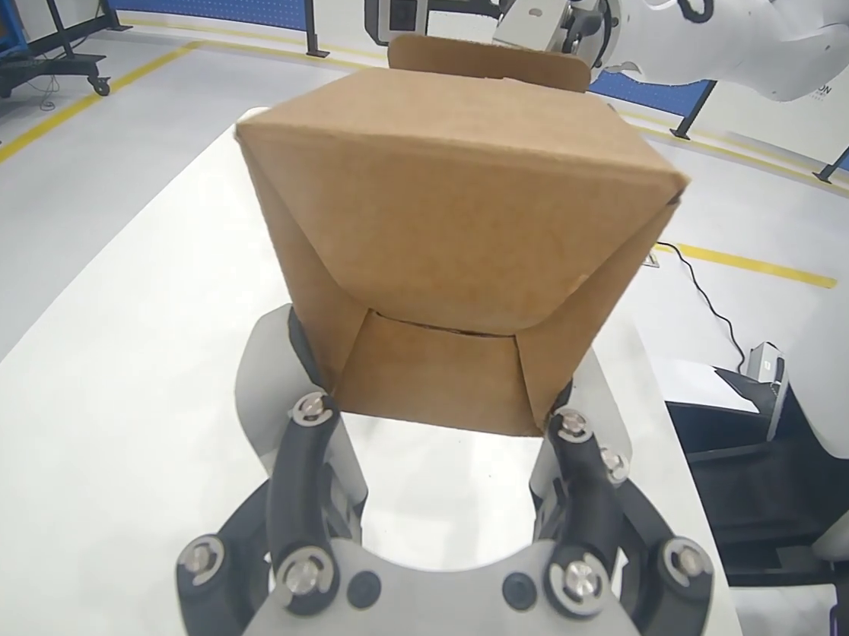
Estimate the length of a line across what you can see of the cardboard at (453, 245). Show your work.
Actual span ≈ 8.5 cm
Endpoints: (303, 325), (645, 143)
Span in the image = sqrt((645 - 303)^2 + (325 - 143)^2) = 387 px
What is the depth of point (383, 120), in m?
0.064
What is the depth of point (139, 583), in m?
0.200
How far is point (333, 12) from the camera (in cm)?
241.1
